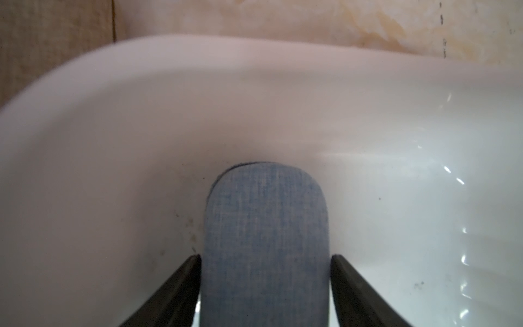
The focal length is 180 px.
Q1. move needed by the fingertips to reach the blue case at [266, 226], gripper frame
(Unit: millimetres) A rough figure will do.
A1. 1 millimeter right, 27 millimeters up, 2 millimeters back

